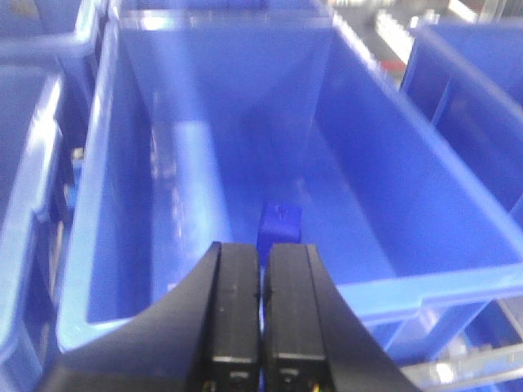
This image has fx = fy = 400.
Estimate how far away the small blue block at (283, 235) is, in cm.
41.9
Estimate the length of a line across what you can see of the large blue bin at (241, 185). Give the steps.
Physical size ≈ 34.8 cm
Edges: (82, 181), (489, 193)
Size in pixels = √((489 - 82)² + (193 - 181)²) = 407 px
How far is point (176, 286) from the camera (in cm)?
9.3
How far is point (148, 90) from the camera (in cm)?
62.1
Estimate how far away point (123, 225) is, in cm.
39.8
